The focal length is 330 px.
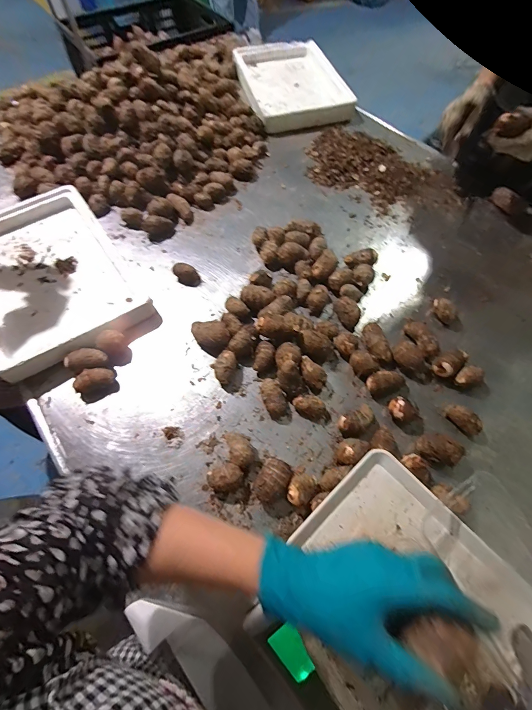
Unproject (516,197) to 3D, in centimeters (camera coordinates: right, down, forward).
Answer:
(59.4, -37.4, 78.2)

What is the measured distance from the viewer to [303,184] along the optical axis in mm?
886

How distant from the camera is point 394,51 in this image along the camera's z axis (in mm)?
1970

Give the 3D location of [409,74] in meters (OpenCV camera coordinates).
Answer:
(0.834, -1.625, 1.909)

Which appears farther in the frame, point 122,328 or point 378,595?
point 122,328

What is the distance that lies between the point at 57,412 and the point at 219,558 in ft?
1.444

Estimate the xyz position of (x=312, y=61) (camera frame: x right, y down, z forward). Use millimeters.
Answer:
(157, -992, 1115)

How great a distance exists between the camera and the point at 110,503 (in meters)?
0.313

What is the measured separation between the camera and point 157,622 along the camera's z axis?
0.432 metres

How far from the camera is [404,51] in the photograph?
1.939m

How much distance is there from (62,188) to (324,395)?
0.802 meters

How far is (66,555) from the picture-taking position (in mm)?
258

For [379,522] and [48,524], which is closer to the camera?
[48,524]

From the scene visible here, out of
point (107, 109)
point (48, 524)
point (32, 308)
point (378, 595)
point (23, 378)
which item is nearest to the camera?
point (378, 595)

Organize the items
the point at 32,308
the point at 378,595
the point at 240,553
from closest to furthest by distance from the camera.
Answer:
1. the point at 378,595
2. the point at 240,553
3. the point at 32,308

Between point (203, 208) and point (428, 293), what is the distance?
0.578m

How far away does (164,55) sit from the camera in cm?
118.9

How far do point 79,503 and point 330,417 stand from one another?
403 millimetres

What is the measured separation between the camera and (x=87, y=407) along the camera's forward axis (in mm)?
589

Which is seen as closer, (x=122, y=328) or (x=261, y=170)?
(x=122, y=328)

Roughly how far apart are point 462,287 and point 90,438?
798 millimetres

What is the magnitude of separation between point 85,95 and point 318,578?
3.897 ft

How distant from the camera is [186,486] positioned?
0.535 meters
